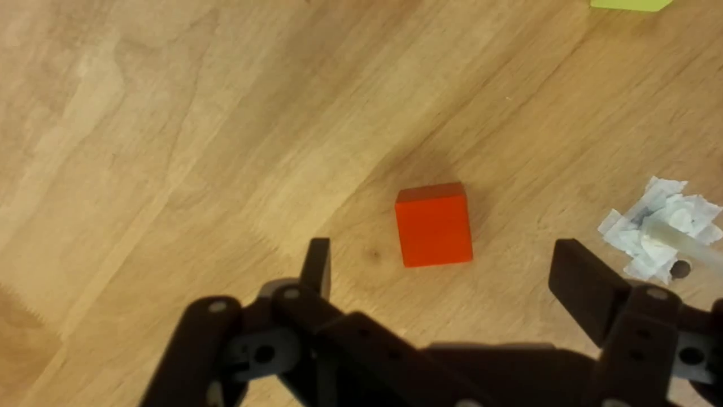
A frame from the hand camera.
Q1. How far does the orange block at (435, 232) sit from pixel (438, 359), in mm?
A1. About 104 millimeters apart.

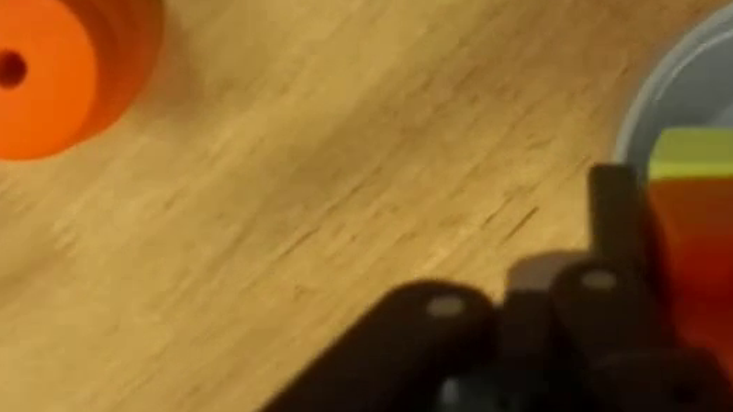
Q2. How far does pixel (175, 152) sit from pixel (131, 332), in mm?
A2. About 47 millimeters apart.

